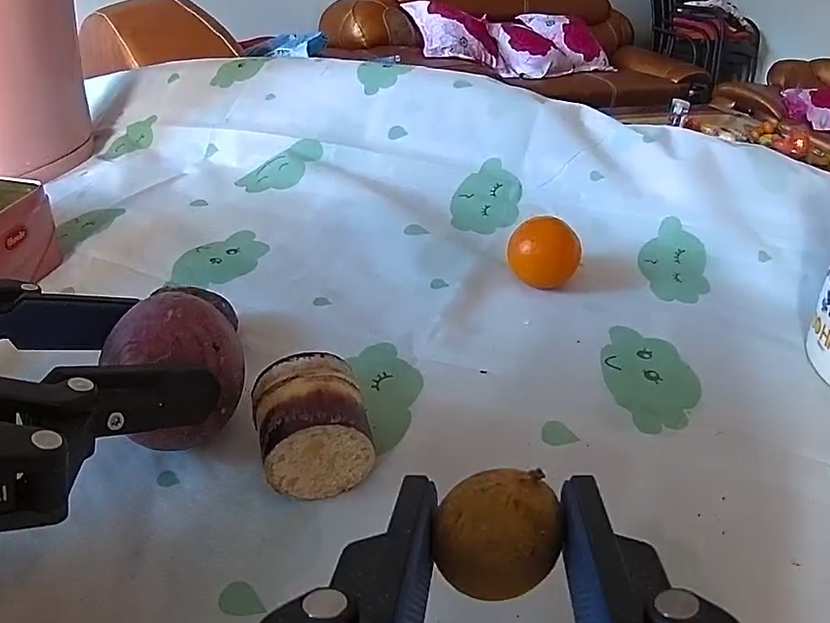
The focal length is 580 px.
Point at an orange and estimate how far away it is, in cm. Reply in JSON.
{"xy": [544, 253], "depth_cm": 27.6}
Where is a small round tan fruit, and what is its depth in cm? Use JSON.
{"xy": [499, 534], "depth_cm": 10.2}
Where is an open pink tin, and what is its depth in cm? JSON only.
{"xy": [16, 237], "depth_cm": 22.5}
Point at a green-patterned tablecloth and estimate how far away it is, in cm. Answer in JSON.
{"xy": [393, 185], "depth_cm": 35.9}
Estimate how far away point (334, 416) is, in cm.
16.0
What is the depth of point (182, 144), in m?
0.39
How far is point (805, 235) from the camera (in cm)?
31.8
